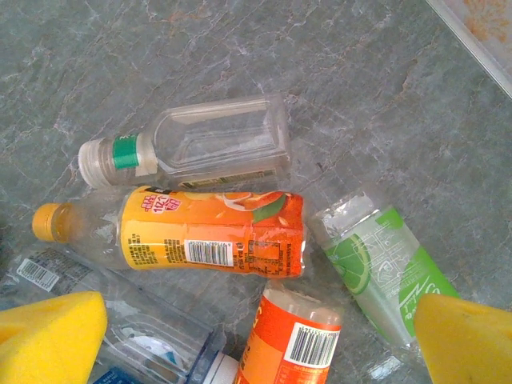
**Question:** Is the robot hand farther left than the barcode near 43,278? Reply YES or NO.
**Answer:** NO

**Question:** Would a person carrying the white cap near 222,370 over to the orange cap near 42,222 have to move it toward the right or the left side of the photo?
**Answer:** left

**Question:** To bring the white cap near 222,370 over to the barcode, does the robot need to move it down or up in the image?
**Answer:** up

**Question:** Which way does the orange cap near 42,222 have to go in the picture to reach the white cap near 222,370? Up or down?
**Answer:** down

